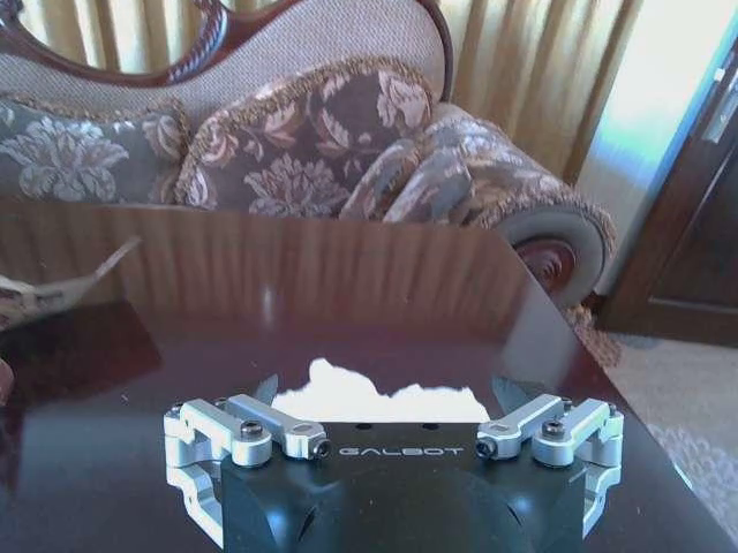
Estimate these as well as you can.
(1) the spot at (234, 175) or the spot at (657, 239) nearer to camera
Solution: The spot at (234, 175)
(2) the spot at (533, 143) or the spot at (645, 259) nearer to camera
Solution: The spot at (645, 259)
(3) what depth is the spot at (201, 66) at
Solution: 4.8 feet
